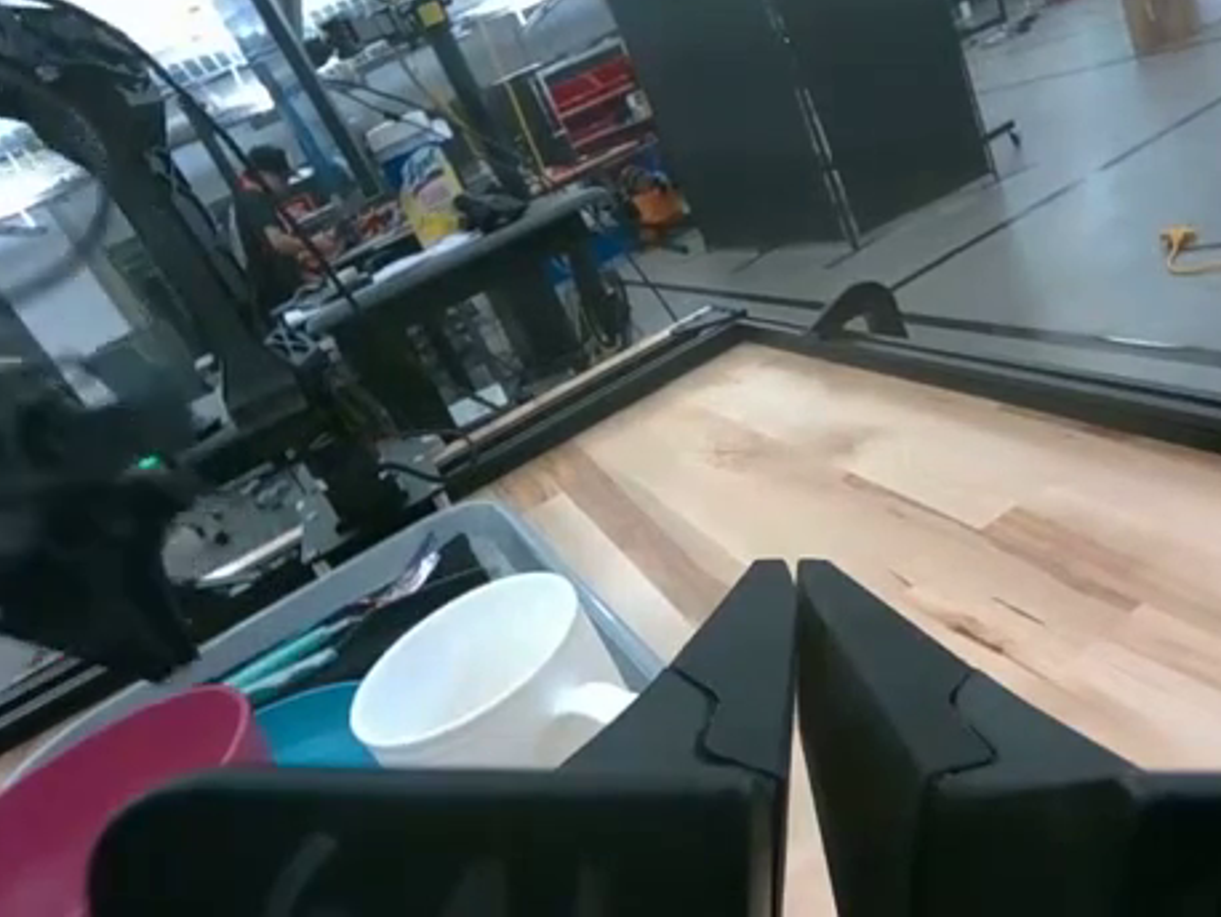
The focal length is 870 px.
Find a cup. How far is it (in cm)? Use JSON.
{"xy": [494, 691], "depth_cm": 27.3}
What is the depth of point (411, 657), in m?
0.312
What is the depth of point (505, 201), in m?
1.418
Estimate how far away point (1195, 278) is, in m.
2.591
